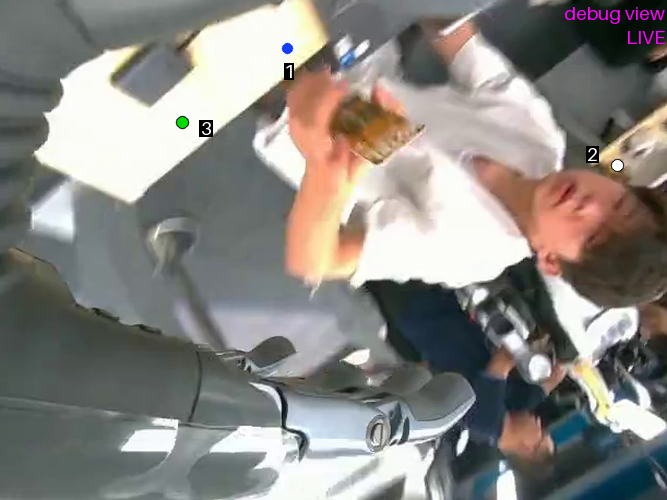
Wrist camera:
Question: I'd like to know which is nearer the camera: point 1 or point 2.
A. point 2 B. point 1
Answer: B.

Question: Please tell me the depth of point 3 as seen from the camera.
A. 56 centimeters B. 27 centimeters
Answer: A.

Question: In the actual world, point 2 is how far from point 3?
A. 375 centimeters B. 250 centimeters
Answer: B.

